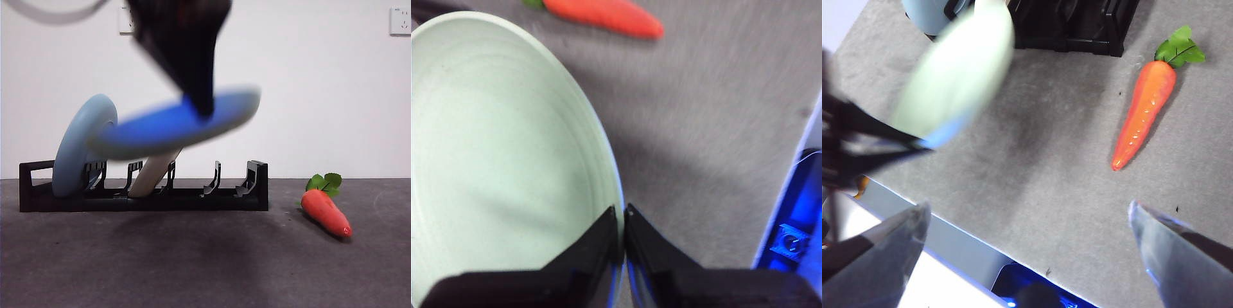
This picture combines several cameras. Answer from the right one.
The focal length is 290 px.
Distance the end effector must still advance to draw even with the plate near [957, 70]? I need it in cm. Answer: About 25.3 cm, forward only.
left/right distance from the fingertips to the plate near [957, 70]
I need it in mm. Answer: Probably 92 mm left.
